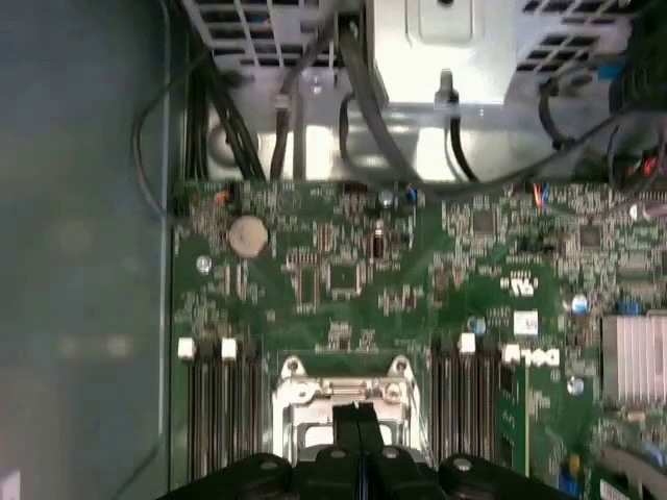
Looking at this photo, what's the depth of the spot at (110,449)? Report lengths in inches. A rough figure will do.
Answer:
6 inches.
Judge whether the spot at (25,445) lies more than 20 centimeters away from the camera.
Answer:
No.
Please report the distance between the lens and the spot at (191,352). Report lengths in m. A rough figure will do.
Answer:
0.20 meters.
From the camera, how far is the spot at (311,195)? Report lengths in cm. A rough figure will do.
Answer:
22 centimeters.
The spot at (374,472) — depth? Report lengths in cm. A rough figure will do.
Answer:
10 centimeters.
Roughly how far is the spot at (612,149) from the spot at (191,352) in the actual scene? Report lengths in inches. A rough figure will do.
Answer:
9 inches.
